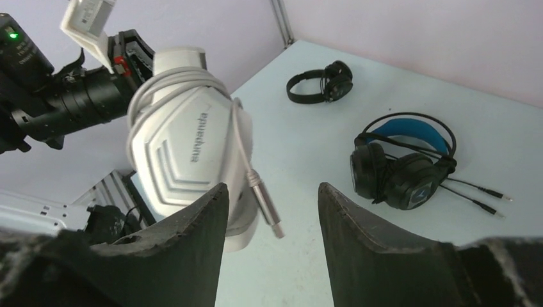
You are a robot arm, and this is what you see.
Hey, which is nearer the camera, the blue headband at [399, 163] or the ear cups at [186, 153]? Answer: The ear cups, I think.
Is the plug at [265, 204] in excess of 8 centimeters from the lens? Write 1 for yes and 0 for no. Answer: 1
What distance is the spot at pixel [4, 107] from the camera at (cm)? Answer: Approximately 26.7 centimeters.
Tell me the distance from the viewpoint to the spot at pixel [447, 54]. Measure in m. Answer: Its depth is about 0.597 meters.
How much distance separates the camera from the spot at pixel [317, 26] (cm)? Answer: I'd say 84.9 centimeters.
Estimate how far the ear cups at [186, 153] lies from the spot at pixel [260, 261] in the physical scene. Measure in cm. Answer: roughly 38.3 centimeters
